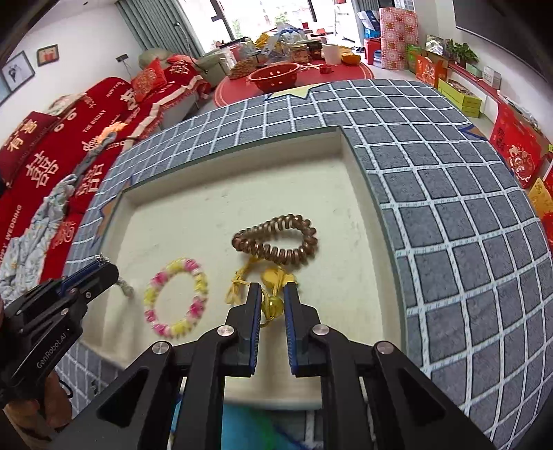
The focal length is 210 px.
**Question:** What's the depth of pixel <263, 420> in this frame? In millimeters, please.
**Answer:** 103 millimeters.

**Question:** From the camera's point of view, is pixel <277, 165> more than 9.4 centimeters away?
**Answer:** Yes.

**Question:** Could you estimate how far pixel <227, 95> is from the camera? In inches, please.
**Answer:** 28.7 inches.

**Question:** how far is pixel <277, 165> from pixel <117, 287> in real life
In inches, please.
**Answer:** 9.0 inches.

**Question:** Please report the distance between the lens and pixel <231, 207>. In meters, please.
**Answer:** 0.200 meters.

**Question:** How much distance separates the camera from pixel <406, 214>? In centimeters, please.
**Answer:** 14.8 centimeters.

